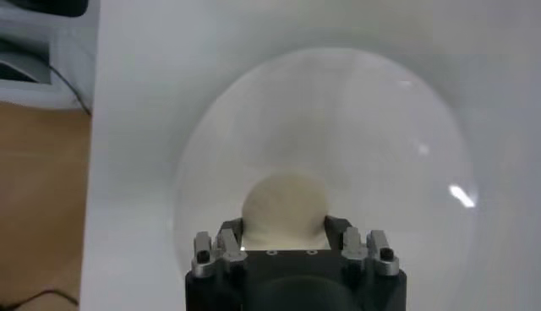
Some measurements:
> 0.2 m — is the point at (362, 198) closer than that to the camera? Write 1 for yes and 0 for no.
0
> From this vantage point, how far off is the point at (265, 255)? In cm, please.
It's about 15.8 cm away.
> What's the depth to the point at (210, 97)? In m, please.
Looks like 0.262 m.
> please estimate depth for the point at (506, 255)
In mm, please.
339 mm or so.
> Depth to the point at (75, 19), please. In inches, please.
The point at (75, 19) sits about 26.6 in away.
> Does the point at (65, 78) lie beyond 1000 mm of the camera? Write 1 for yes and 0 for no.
0
